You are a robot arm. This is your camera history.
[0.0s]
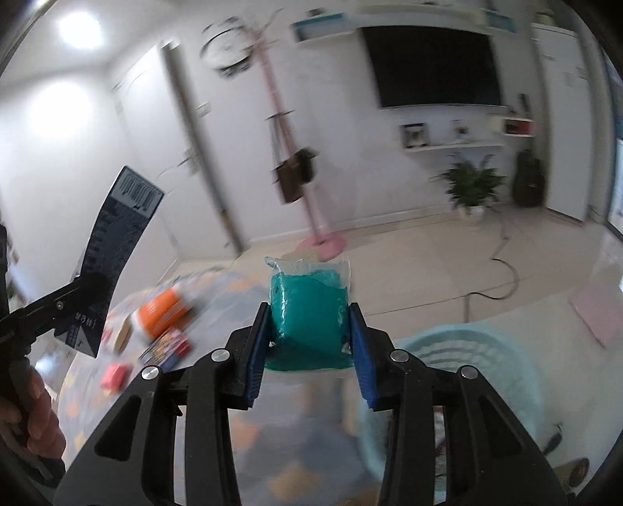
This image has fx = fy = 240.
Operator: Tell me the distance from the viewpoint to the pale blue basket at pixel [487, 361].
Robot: Roughly 0.281 m
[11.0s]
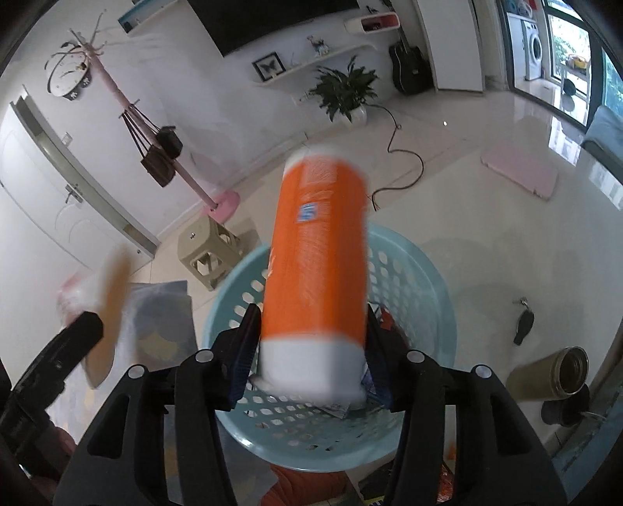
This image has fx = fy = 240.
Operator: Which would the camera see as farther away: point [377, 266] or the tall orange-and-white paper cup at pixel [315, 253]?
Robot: Point [377, 266]
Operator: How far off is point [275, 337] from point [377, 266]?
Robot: Roughly 0.210 m
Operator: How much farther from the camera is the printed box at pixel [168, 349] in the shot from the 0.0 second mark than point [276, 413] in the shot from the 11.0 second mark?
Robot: 0.057 m
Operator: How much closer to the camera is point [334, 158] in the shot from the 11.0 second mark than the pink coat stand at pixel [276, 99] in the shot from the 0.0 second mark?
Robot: 1.127 m
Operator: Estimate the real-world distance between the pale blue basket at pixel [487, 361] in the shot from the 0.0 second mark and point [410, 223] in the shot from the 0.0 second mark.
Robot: Roughly 1.621 m
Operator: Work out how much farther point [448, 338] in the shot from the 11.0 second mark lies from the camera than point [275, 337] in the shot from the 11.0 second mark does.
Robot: Roughly 0.072 m
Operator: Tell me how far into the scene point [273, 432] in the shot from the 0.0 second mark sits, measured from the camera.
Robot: Roughly 0.195 m
